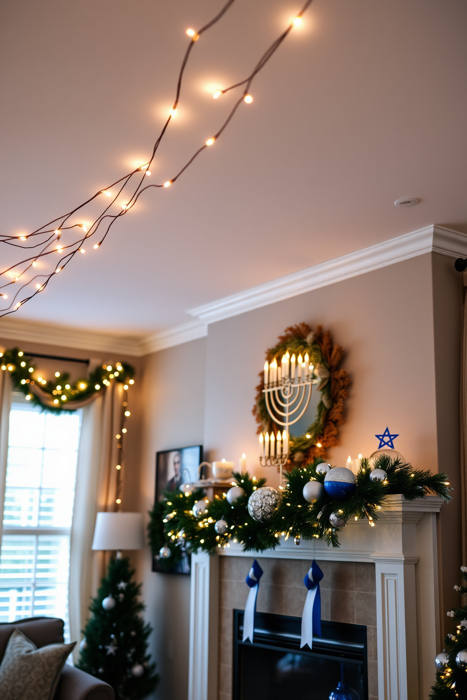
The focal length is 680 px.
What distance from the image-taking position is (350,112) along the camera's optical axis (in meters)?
2.56

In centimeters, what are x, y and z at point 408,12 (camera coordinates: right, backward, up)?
(53, -204, 102)

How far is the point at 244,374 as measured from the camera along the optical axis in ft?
15.4

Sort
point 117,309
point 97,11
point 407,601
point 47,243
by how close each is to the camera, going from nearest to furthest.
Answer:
1. point 97,11
2. point 407,601
3. point 47,243
4. point 117,309

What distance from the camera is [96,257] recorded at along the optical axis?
4.06 meters

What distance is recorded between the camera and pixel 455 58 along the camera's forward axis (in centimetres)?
225

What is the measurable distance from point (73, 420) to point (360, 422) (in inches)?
113

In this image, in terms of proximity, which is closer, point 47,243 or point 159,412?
point 47,243

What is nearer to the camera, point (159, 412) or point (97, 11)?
point (97, 11)

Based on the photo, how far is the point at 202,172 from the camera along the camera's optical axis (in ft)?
9.96

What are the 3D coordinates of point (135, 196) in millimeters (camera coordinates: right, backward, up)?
(-479, -3299, 748)

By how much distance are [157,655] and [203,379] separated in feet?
7.11

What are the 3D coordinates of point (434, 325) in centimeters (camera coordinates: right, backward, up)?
(104, -348, 13)

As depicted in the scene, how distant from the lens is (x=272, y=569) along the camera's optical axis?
400 centimetres

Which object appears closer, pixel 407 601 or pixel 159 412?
pixel 407 601

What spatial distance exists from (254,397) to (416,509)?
1.61 meters

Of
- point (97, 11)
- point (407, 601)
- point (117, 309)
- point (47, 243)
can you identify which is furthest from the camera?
point (117, 309)

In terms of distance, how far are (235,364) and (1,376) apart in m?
1.92

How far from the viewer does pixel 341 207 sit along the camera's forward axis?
3354 mm

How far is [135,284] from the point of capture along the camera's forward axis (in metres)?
4.57

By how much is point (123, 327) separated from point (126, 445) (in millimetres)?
1080

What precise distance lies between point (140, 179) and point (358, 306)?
1495mm

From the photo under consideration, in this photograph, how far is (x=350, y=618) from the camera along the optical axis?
343cm
